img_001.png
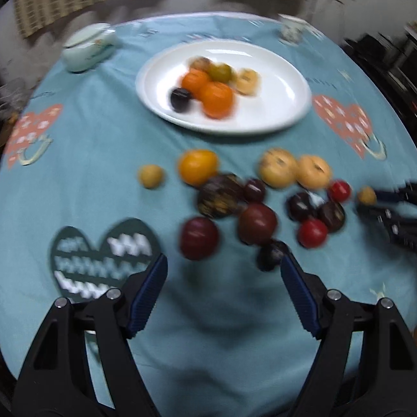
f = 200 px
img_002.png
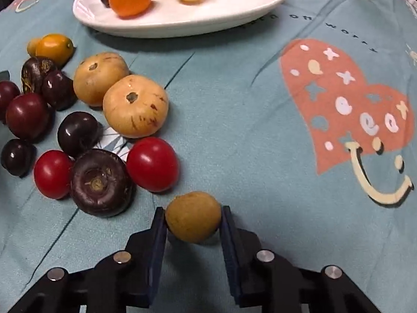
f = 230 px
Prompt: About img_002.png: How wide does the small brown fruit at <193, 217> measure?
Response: 2.7 centimetres

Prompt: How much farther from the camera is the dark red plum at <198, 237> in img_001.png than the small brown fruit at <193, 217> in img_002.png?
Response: 5.7 centimetres

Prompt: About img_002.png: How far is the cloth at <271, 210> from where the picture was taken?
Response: 13.5 centimetres

